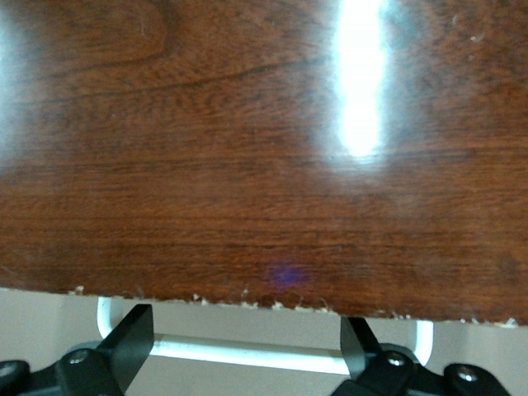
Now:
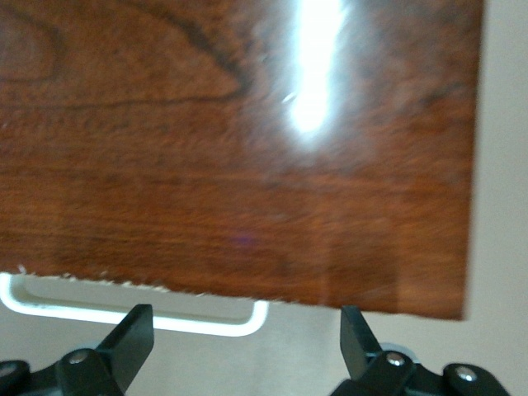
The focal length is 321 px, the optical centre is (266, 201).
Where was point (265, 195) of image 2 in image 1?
[460, 168]
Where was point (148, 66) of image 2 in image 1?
[279, 24]
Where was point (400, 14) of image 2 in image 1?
out of view
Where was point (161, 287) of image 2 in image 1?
[327, 308]
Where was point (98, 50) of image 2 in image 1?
[217, 16]
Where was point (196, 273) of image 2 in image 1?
[376, 286]
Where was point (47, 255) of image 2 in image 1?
[170, 271]
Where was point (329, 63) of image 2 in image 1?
out of view
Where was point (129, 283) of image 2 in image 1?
[280, 305]
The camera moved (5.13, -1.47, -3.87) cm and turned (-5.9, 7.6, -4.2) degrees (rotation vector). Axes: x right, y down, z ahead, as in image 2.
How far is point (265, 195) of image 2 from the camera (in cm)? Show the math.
Match in image 1: (460, 168)
Lens distortion: small
With the camera's turn undone = (460, 168) rotated by (5.9, -7.6, 4.2) degrees = (411, 150)
Parallax in x = 411 - 265 = 146 px
Pixels from centre = 411 - 266 = 145 px
Depth = (focal length * move right - pixels from centre * move ahead) / parallax = (321 * 5.13 - 145 * (-3.87)) / 146 = (1646.73 - (-561.15)) / 146 = 2207.88 / 146 = 15.1 cm
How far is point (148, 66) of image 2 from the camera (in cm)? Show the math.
Match in image 1: (279, 24)
Lens distortion: small
With the camera's turn undone = (279, 24) rotated by (5.9, -7.6, 4.2) degrees = (251, -22)
Parallax in x = 251 - 148 = 103 px
Pixels from centre = 251 - 266 = -15 px
Depth = (focal length * move right - pixels from centre * move ahead) / parallax = (321 * 5.13 - (-15) * (-3.87)) / 103 = (1646.73 - 58.05) / 103 = 1588.68 / 103 = 15.4 cm
